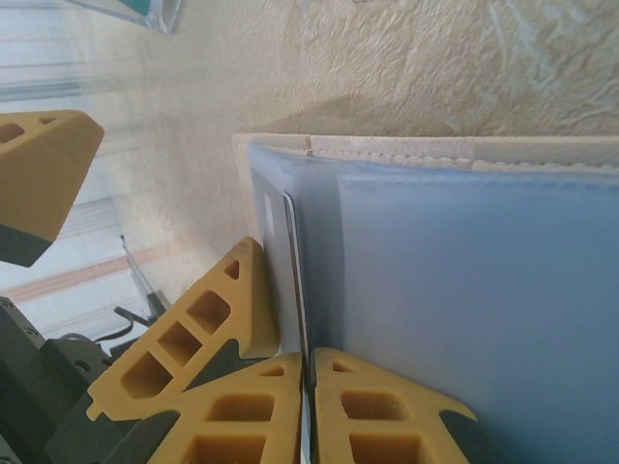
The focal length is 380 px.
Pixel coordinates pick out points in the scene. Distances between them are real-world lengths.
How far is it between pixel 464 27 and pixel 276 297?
0.283 ft

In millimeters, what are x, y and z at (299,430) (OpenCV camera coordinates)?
(-1, 34, 63)

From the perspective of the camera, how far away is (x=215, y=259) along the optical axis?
21.6cm

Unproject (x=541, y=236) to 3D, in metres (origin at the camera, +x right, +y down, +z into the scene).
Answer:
(0.033, 0.001, 0.054)

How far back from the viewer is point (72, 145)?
162 mm

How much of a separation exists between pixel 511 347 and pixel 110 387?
3.66 inches

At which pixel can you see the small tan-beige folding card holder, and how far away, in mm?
(464, 290), 66 mm

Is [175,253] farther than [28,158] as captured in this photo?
Yes

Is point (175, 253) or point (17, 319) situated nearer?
point (17, 319)

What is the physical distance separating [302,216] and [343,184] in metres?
0.017

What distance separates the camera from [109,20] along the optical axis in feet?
0.865

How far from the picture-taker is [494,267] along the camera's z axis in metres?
0.060

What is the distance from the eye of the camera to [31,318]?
24.56 inches

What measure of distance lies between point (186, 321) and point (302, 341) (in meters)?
0.034

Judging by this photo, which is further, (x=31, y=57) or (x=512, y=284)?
(x=31, y=57)

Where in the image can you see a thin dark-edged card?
[295, 280]

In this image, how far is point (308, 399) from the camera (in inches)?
3.47

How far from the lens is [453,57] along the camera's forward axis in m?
0.063

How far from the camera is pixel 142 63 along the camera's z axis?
0.734 feet
